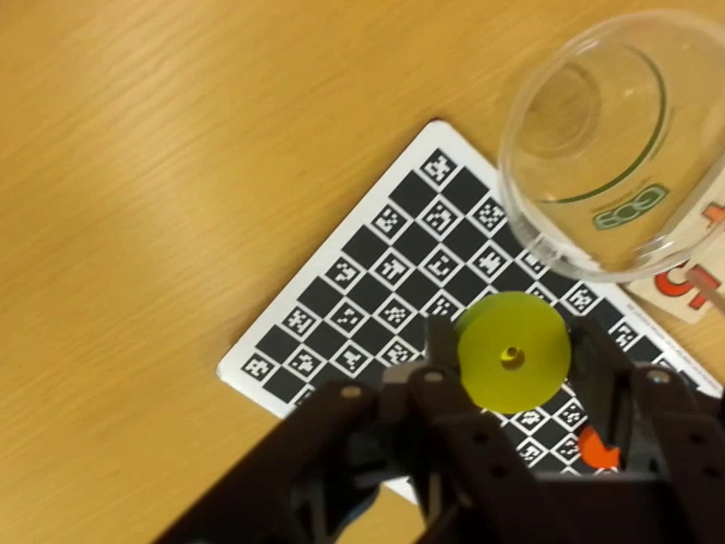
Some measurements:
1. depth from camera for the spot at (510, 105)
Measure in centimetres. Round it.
approximately 29 centimetres
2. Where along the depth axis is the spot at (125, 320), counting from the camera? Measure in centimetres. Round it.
approximately 35 centimetres
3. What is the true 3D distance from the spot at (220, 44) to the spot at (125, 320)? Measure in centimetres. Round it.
approximately 18 centimetres
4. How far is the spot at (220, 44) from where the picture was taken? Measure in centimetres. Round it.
approximately 28 centimetres
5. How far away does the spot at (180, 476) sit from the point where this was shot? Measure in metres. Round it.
approximately 0.41 metres
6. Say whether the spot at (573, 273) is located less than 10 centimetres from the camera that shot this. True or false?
false
